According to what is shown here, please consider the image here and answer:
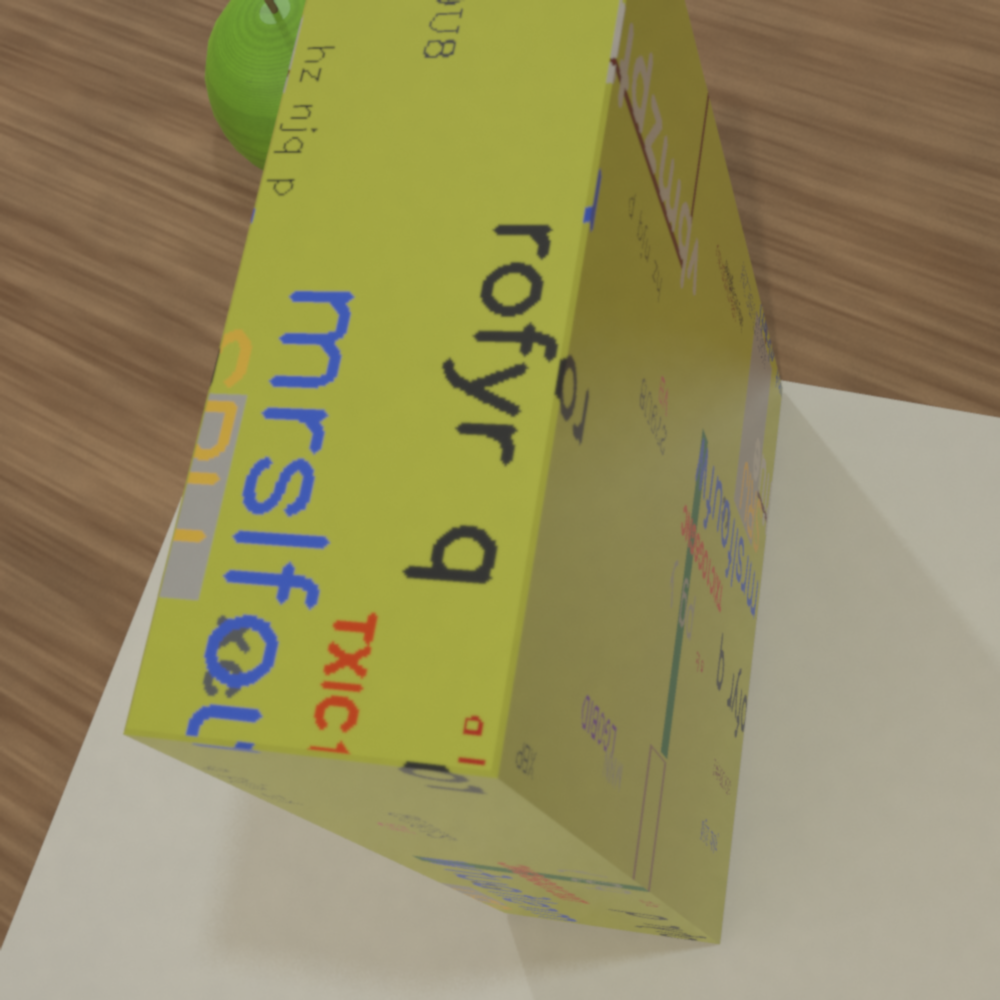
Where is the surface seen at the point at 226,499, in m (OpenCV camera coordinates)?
(-0.041, 0.000, 0.231)

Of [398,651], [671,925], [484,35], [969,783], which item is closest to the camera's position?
[398,651]

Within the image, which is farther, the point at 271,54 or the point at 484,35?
the point at 271,54

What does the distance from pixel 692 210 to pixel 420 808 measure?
5.22 inches

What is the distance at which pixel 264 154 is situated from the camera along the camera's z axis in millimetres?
478

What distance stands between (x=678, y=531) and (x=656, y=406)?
1.39 inches

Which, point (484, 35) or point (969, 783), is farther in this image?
point (969, 783)

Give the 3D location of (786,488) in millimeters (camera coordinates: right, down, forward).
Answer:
(80, -3, 427)

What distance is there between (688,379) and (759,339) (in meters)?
0.090

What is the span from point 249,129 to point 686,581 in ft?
0.761

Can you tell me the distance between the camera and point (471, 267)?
0.234 metres

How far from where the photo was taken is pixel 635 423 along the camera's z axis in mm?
268

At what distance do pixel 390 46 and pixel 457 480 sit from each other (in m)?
0.081

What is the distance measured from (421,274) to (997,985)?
0.781ft

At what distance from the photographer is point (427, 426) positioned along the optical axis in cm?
22.6

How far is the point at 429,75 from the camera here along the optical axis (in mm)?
250

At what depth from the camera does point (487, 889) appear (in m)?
0.351

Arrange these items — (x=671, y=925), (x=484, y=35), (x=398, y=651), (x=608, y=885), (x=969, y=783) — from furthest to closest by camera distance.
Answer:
(x=969, y=783) > (x=671, y=925) > (x=608, y=885) > (x=484, y=35) > (x=398, y=651)

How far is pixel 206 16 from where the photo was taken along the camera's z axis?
0.558 metres

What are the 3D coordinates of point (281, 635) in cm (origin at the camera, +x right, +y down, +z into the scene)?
(-3.1, 1.9, 22.0)

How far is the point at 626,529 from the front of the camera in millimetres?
266

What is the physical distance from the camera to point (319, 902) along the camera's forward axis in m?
0.420

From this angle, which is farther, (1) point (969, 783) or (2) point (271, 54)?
(2) point (271, 54)
